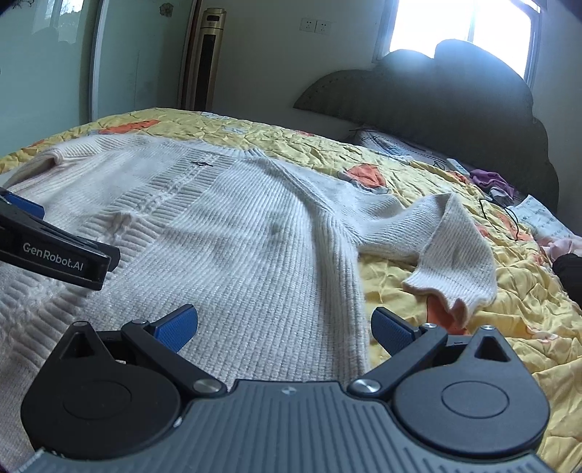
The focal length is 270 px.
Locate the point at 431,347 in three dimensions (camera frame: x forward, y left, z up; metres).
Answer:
(0.073, -0.046, -0.033)

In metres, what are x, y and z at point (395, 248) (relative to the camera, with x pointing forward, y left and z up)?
(0.285, -0.121, -0.005)

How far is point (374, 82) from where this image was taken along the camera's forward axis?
1288 millimetres

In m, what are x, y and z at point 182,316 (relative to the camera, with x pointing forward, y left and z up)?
(0.112, 0.046, -0.032)

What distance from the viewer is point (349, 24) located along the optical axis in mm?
1147

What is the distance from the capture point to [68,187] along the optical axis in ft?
0.84

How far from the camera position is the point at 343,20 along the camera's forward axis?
1.14 metres

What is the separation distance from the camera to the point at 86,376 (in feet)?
0.16

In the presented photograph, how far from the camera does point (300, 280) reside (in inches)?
8.53

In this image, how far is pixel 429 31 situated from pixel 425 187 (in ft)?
4.48

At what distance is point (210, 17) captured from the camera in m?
1.03

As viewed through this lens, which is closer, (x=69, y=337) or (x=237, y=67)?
(x=69, y=337)

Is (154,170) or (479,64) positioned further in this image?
(479,64)

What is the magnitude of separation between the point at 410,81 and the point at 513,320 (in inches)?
59.41

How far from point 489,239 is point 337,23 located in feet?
4.81

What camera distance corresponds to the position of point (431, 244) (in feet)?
0.93

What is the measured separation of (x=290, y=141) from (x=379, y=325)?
1.971ft

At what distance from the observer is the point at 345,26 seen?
1158 mm

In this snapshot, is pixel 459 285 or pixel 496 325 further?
pixel 459 285

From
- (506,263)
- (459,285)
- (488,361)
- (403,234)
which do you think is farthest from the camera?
(506,263)

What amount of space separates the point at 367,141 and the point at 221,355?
1.17m

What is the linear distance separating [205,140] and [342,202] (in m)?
0.35

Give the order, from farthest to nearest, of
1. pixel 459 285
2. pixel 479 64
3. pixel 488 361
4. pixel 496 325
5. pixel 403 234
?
pixel 479 64, pixel 403 234, pixel 459 285, pixel 496 325, pixel 488 361
